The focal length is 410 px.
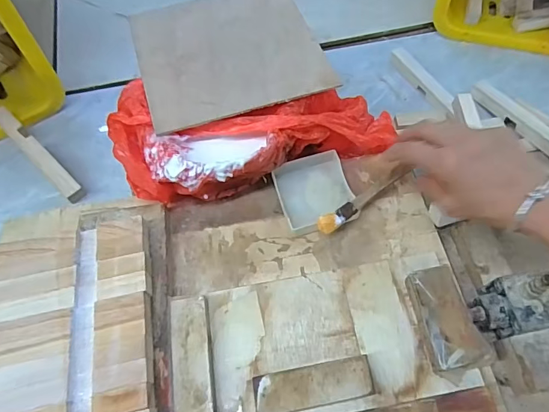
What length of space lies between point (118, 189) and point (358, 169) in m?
0.272

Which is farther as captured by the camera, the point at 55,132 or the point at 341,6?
the point at 341,6

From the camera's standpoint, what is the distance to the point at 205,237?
0.398 m

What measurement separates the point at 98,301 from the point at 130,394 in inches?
3.09

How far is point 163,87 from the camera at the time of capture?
393 millimetres

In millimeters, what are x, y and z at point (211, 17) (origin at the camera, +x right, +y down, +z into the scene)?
(-69, -209, 450)

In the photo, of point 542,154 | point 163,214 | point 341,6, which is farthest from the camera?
point 341,6

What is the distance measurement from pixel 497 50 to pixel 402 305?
41.2 centimetres

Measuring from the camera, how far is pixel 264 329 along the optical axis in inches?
13.86

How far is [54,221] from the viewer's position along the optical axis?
0.414m

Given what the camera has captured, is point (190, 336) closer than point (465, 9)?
Yes

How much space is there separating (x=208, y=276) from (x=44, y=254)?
0.464ft

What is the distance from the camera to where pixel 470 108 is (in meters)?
0.461

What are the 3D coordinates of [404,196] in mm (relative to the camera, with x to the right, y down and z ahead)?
(133, -10, 406)

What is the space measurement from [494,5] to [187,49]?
0.457 metres

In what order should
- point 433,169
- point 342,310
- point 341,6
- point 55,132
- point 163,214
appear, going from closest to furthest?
point 433,169 → point 342,310 → point 163,214 → point 55,132 → point 341,6

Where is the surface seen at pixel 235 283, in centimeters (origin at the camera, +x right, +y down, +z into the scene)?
(-3.5, 7.1, 37.5)

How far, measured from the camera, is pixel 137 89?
1.315 ft

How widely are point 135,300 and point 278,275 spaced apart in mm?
124

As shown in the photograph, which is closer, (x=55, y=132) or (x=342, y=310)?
(x=342, y=310)

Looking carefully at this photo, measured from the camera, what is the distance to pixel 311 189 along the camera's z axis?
41.2 cm

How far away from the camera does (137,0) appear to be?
2.046 feet

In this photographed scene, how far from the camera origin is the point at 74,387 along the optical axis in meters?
0.312
